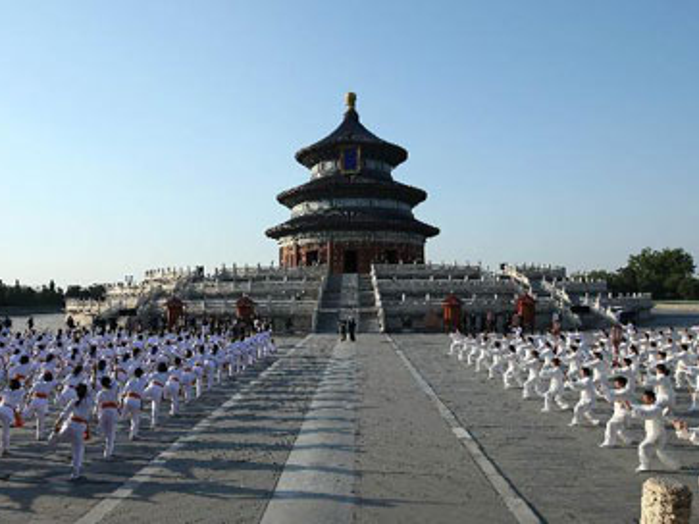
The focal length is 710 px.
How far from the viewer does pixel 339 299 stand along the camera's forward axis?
1640 inches

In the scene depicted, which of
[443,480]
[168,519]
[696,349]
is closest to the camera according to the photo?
[168,519]

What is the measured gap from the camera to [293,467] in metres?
10.0

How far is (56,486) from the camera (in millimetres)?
9164

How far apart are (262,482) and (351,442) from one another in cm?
260

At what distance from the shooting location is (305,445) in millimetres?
11390

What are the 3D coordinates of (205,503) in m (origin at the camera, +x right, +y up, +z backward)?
(-1.72, -2.87, -8.35)

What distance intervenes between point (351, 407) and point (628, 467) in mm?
6339

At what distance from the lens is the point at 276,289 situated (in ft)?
139

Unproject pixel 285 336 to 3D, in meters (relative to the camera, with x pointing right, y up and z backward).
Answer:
(-3.30, -3.84, -36.49)

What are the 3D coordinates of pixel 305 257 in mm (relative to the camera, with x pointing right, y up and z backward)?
(-3634, 394, -57615)

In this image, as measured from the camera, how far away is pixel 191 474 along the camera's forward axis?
9.71 m

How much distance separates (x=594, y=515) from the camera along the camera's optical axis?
25.8 feet

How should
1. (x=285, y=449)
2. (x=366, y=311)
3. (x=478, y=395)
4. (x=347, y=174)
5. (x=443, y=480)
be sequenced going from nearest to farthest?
1. (x=443, y=480)
2. (x=285, y=449)
3. (x=478, y=395)
4. (x=366, y=311)
5. (x=347, y=174)

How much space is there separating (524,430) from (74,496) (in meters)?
7.72

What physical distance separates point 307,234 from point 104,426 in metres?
47.2

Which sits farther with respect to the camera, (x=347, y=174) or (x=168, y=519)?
(x=347, y=174)

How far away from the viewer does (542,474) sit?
31.5ft

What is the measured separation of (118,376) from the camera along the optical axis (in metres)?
17.0

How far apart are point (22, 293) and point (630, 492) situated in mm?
79570

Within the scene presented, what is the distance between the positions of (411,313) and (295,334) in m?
6.23

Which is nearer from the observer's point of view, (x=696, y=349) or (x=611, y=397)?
(x=611, y=397)
